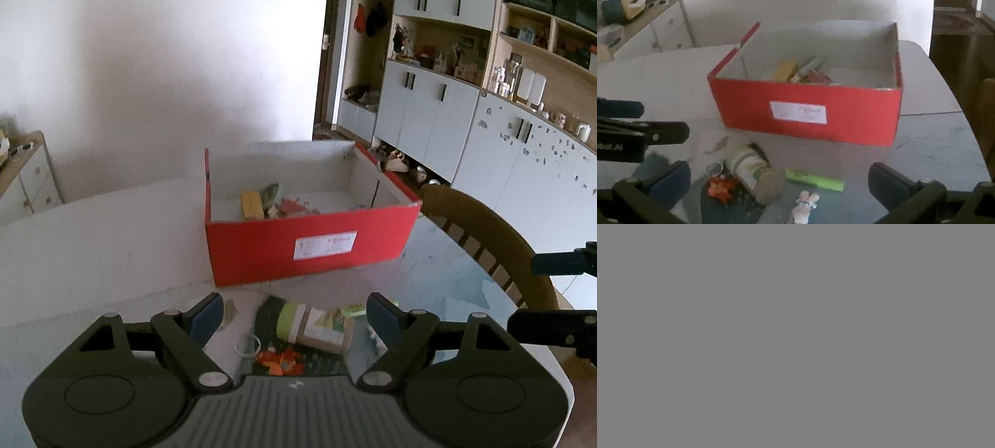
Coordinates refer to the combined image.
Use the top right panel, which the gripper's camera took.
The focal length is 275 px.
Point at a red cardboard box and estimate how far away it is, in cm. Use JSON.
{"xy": [860, 121], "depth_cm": 34.8}
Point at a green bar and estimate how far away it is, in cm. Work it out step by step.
Position in the image: (814, 179)
Endpoints: (784, 173), (844, 187)
Size in pixels = √((844 - 784)² + (187 - 173)²) = 62 px
Real size ≈ 7.8 cm
Distance = focal length × real size / size in pixels = 275 × 7.8 / 62 = 34.6 cm
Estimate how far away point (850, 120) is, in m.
0.354
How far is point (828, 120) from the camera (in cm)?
36.7
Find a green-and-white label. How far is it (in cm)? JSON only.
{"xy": [753, 173], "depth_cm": 31.7}
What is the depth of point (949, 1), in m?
2.402
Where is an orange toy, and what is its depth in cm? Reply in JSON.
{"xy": [721, 188], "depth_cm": 33.9}
